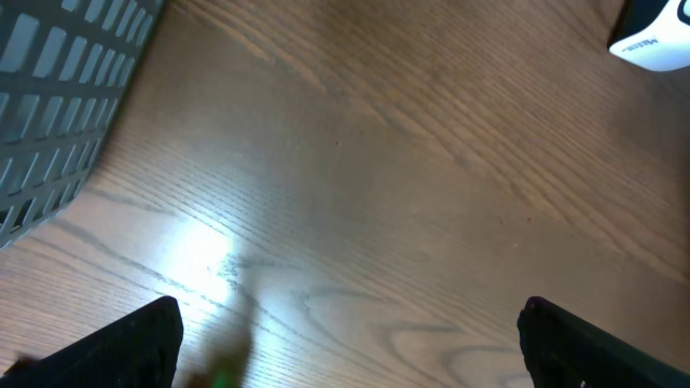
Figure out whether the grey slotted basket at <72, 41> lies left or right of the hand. left
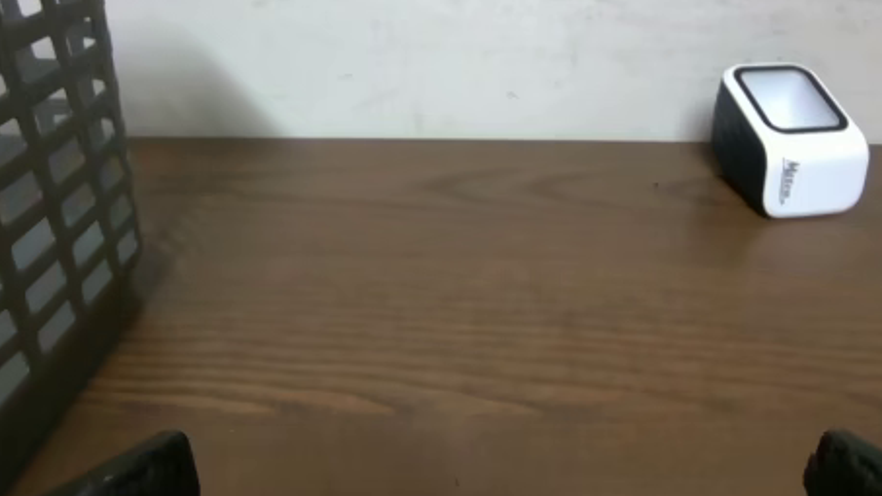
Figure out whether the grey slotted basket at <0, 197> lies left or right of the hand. left
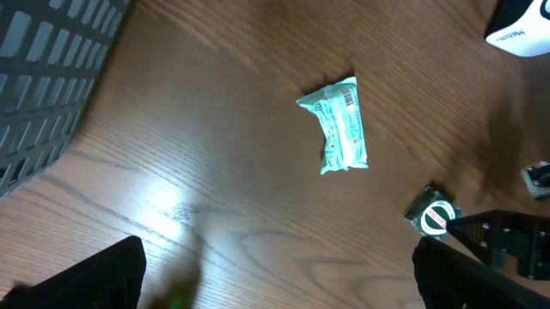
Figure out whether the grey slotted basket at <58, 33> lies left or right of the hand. left
